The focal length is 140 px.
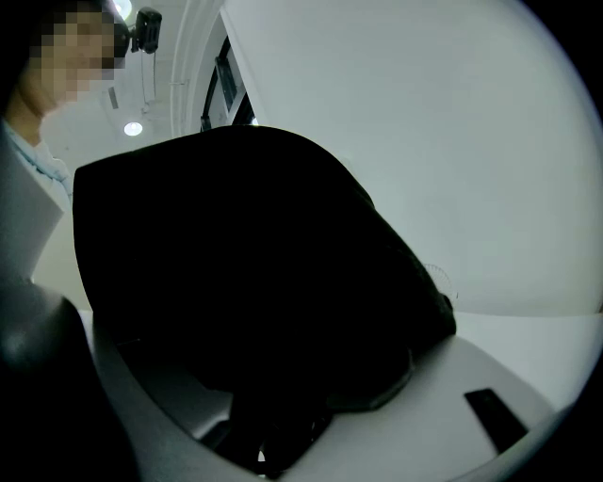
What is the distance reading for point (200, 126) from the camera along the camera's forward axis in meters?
2.852

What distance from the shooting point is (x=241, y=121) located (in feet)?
4.954

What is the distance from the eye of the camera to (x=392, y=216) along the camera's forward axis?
43.5 cm

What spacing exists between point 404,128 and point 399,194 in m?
0.209

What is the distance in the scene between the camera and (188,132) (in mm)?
2960

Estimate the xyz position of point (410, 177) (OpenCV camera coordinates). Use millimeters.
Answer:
(342, -183, 353)

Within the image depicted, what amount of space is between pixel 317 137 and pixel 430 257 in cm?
63.1

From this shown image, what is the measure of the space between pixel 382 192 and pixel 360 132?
0.747ft

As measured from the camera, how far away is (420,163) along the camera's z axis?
0.315 meters

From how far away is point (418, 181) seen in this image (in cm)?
33.7

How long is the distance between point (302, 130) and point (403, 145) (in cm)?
44.0

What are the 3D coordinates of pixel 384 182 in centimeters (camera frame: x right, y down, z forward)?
(28.8, -18.4, 41.8)

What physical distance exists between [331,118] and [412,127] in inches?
11.96

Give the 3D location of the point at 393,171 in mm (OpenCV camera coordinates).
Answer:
(303, -210, 385)

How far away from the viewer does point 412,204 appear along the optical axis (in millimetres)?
375

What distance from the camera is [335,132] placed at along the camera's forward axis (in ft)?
1.544

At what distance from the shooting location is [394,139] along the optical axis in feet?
1.125
